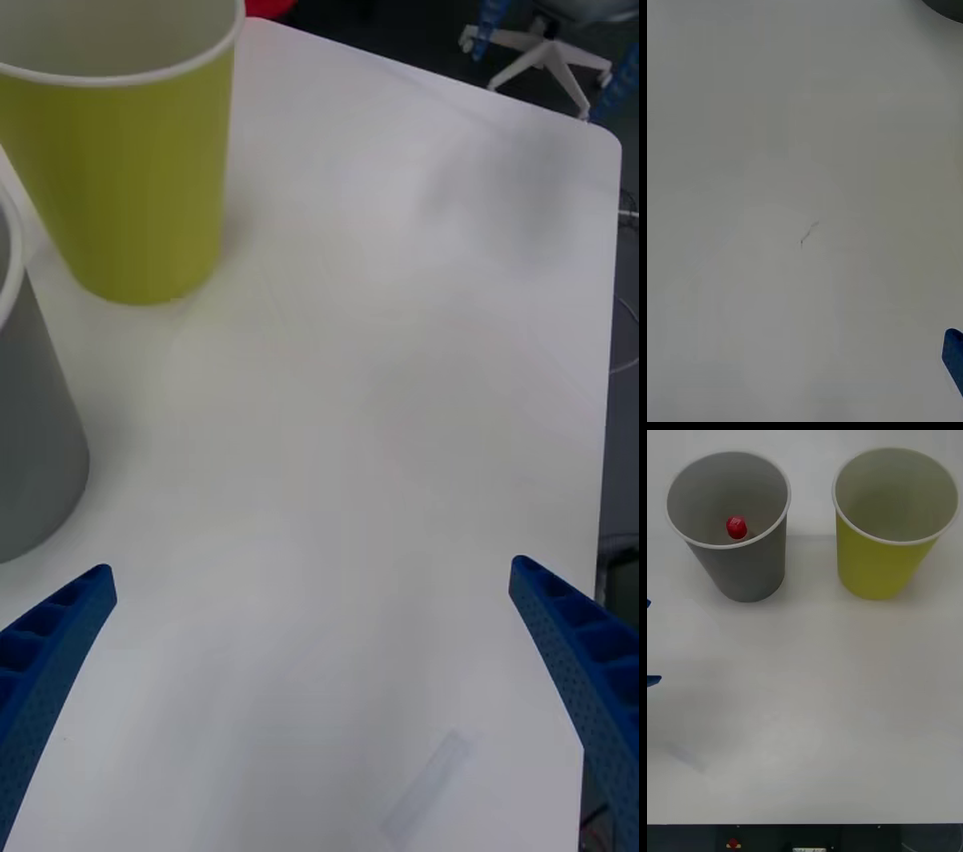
How far does the camera sit from pixel (x=800, y=69)?
1. 435 millimeters 2. 4244 millimeters 3. 930 millimeters 4. 1987 millimeters
1. 435 millimeters
Give me the range from the camera to pixel (x=692, y=109).
1. 218 millimeters 2. 395 millimeters 3. 120 millimeters
2. 395 millimeters
Give me the range from the camera to pixel (x=874, y=132).
1. 416 millimeters 2. 263 millimeters
1. 416 millimeters
Of pixel (x=897, y=117) and pixel (x=909, y=333), which is a longer way from the camera?
1. pixel (x=897, y=117) 2. pixel (x=909, y=333)
1. pixel (x=897, y=117)
Would pixel (x=681, y=123) be more than 800 millimeters from the camera in this shot?
1. No 2. Yes
1. No
